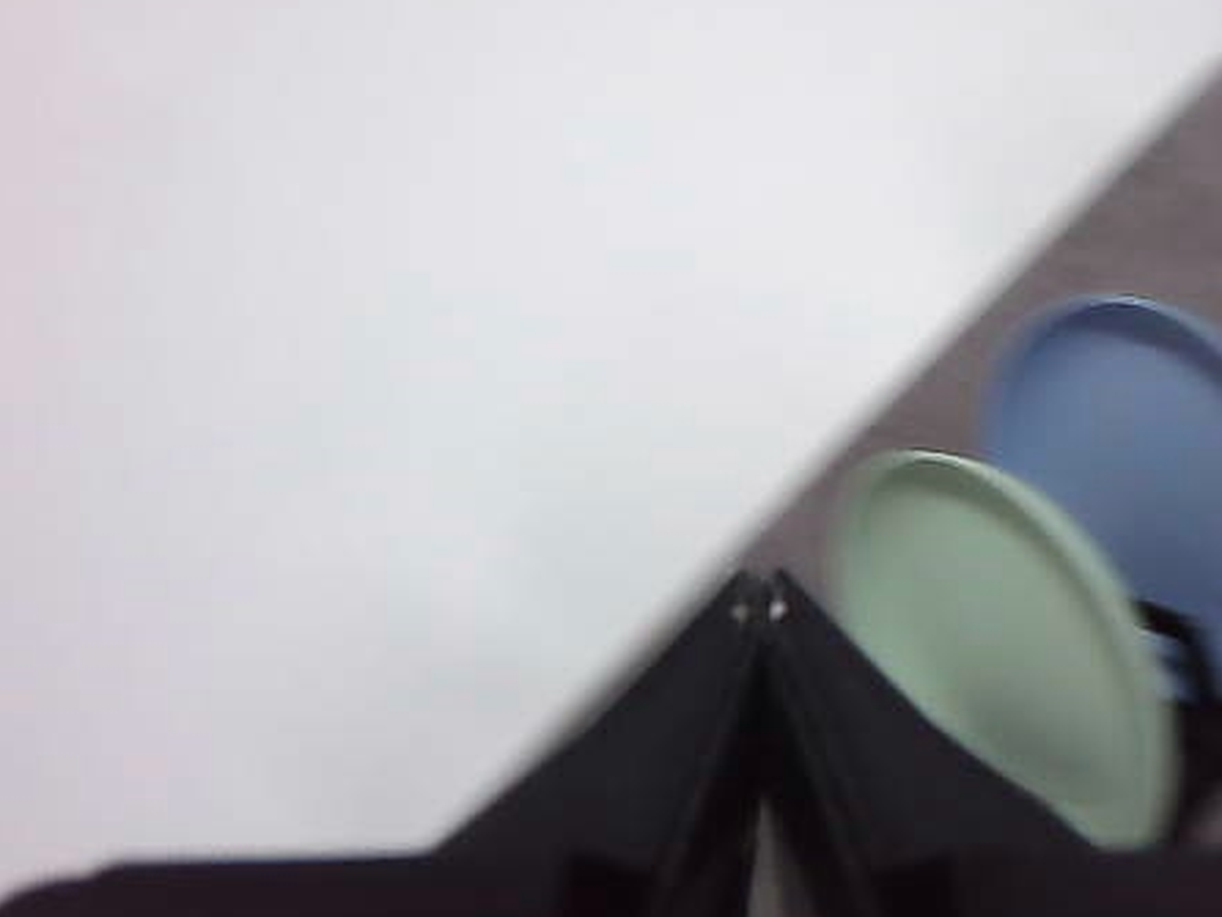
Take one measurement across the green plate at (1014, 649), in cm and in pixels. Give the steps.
Actual size: about 19.5 cm
Edge pixels: (853, 472), (1173, 793)
Size in the image = sqrt((1173 - 853)^2 + (793 - 472)^2) = 453 px
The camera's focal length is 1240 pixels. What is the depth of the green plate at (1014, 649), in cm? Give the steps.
Distance = focal length * actual size / size in the image = 1240 * 19.5 / 453 = 53.4 cm
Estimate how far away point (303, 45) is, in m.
0.706
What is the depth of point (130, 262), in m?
0.672
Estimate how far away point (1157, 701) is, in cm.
46.3
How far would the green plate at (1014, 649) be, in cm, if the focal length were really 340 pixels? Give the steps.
Distance = focal length * actual size / size in the image = 340 * 19.5 / 453 = 14.6 cm
